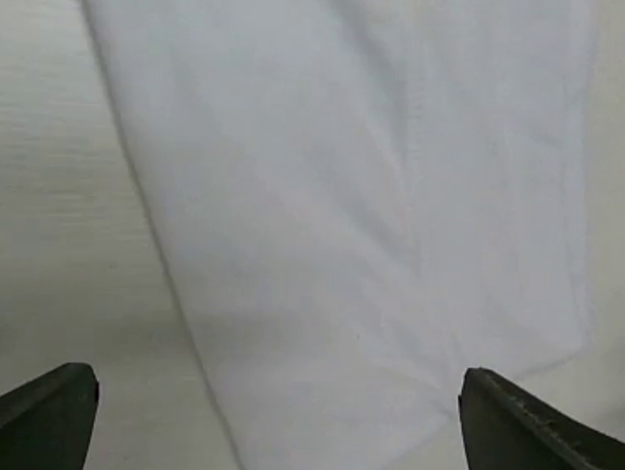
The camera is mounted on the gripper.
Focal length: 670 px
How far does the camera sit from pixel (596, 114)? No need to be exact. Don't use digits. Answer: three hundred millimetres
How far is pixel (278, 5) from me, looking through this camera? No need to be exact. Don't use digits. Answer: two hundred twenty-five millimetres
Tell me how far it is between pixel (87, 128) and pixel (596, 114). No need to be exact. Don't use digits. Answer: two hundred fourteen millimetres
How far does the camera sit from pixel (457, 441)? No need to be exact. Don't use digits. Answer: three hundred twenty-four millimetres
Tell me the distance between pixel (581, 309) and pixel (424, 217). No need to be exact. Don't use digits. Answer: one hundred fifteen millimetres
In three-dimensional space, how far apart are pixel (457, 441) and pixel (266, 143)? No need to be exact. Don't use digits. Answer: one hundred eighty-three millimetres
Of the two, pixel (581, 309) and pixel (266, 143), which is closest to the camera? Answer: pixel (266, 143)
